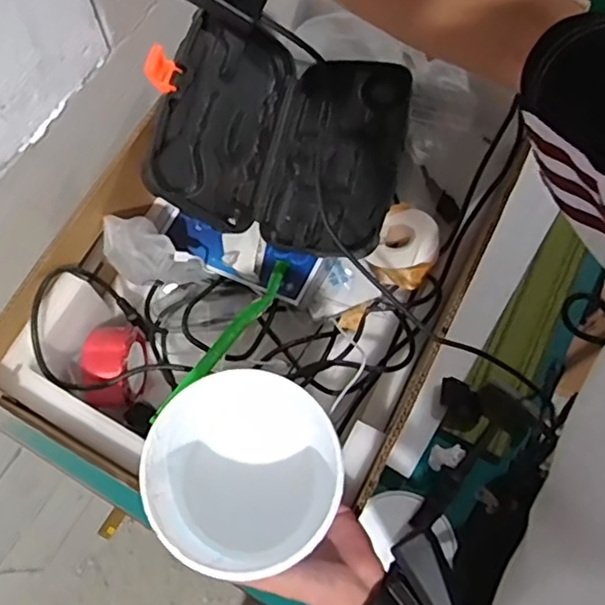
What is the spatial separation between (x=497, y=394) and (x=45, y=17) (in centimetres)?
62.4

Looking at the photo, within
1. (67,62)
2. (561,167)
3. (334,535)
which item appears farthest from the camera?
(67,62)

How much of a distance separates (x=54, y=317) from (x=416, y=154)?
1.565 ft

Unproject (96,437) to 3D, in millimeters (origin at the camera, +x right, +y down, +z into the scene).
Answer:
(-192, 126, 560)

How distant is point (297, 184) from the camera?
72.4 cm

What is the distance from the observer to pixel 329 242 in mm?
661

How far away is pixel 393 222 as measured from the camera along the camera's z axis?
73.4 cm

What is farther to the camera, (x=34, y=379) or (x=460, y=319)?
(x=460, y=319)

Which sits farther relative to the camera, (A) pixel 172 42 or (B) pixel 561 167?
(A) pixel 172 42

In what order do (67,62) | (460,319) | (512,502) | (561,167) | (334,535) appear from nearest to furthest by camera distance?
1. (561,167)
2. (334,535)
3. (512,502)
4. (67,62)
5. (460,319)

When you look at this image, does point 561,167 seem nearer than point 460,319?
Yes

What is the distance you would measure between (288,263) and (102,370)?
235mm

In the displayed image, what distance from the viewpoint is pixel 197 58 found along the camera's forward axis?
0.67 metres

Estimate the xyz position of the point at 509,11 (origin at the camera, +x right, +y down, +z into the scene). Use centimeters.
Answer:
(12.5, -17.5, 36.2)

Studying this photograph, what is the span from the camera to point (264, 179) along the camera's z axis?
0.70 metres

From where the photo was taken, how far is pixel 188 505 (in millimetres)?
467

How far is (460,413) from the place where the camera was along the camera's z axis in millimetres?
727

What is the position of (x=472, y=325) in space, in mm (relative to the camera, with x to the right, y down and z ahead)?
(217, 29, 767)

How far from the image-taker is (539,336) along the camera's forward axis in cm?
77.7

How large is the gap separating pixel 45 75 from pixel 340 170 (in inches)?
12.66

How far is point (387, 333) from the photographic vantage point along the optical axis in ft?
2.38

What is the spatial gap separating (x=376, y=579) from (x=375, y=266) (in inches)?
14.17

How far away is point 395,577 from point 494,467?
0.31 metres
